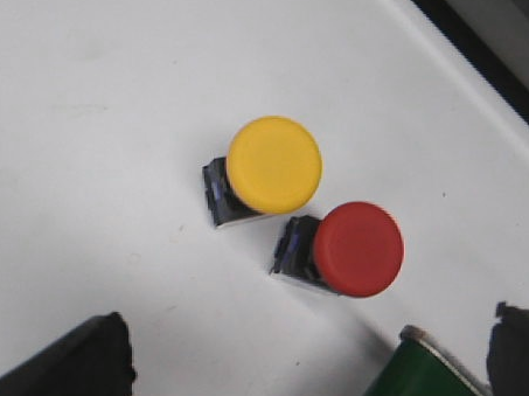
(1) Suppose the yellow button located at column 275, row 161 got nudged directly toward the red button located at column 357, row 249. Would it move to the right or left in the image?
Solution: right
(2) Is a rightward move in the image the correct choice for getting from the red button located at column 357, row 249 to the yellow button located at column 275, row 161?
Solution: no
